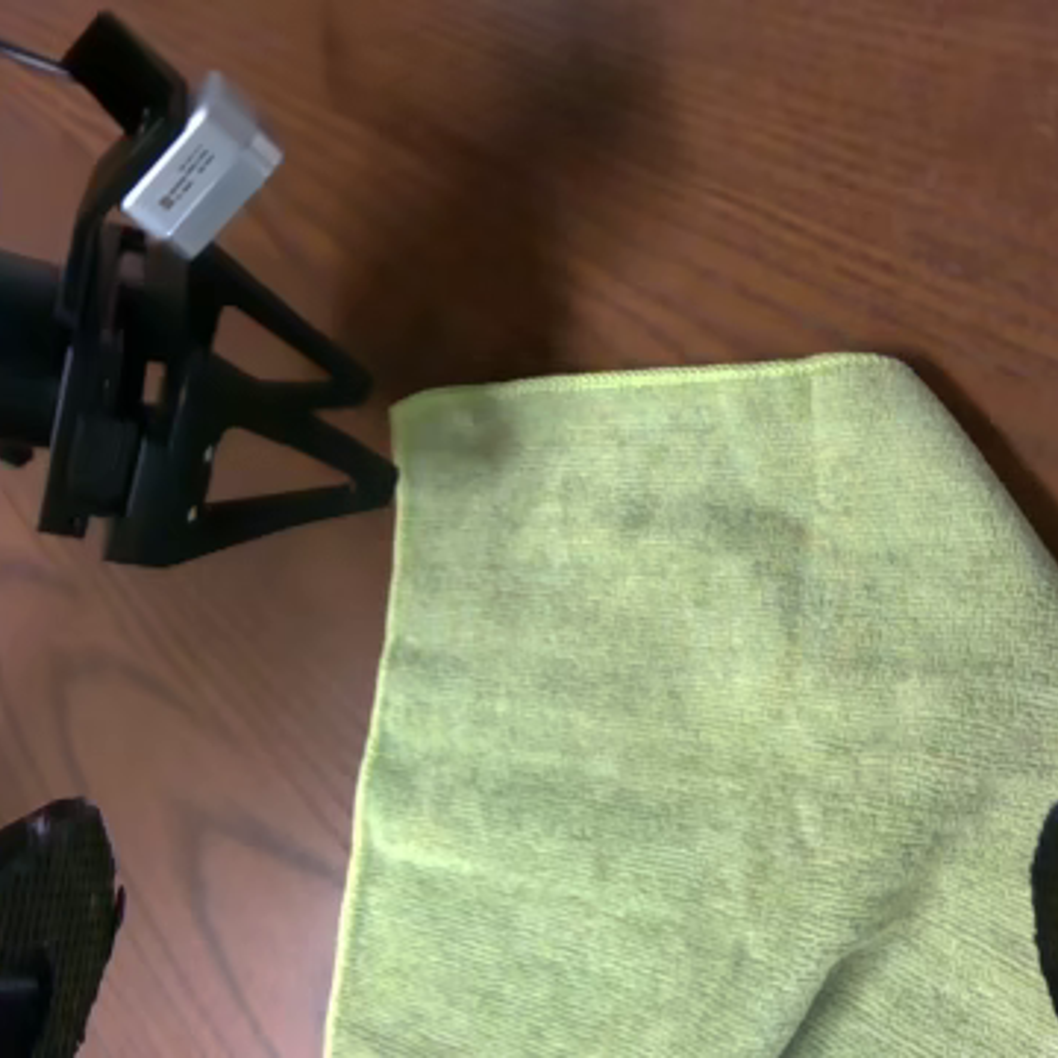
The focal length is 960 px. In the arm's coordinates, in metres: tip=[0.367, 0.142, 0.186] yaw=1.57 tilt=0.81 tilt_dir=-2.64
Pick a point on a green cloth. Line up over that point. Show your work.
Green cloth: at (759, 692)
Going straight down, the gripper lands at: (877, 812)
Gap right in the picture ≈ -0.032 m
Gap up in the picture ≈ 0.034 m
Picture right, in the arm's axes = (cos(yaw), sin(yaw)) = (cos(1.57), sin(1.57)) = (0.001, 1.000)
Picture up, in the arm's axes = (-sin(yaw), cos(yaw)) = (-1.000, 0.001)
Move = gap right × picture right + gap up × picture up = -0.032 × (0.001, 1.000) + 0.034 × (-1.000, 0.001) = (-0.034, -0.032) m
Target = tip + move = (0.367, 0.142) + (-0.034, -0.032) = (0.333, 0.110) m
Distance to move = √((-0.034)² + (-0.032)²) = 0.047 m
Lined up to begin with (within 0.02 m)? 0.047 ≥ 0.02, so no
